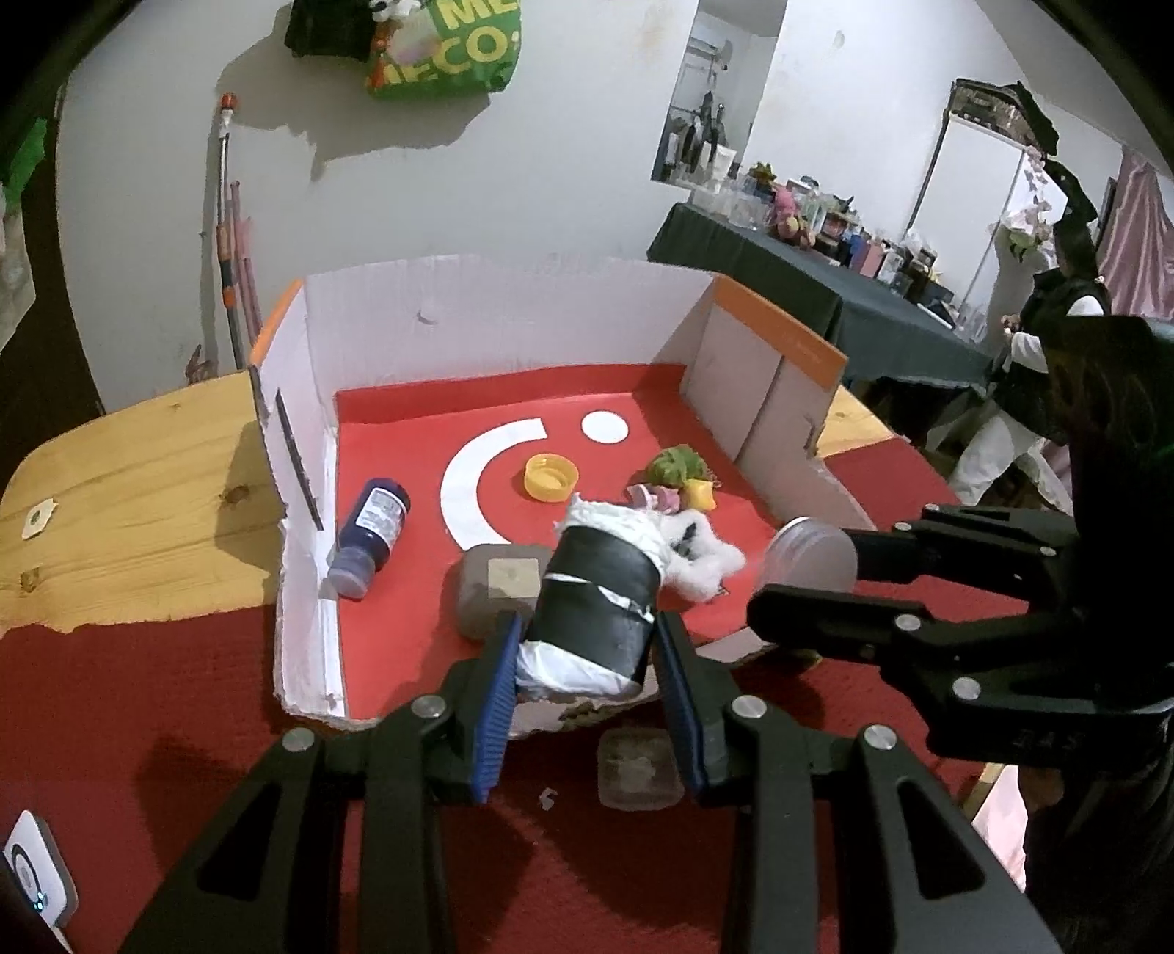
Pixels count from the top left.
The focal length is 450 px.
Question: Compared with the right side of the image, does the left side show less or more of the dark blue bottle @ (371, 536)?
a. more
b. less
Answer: a.

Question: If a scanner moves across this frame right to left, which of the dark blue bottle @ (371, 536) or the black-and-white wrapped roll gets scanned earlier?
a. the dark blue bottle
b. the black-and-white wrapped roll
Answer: b.

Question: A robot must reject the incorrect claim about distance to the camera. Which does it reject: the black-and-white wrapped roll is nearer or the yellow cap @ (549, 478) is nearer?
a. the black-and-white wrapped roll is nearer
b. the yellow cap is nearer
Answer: b.

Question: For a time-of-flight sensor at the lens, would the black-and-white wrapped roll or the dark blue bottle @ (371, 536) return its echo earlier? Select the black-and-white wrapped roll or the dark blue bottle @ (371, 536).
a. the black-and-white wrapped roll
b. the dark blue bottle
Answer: a.

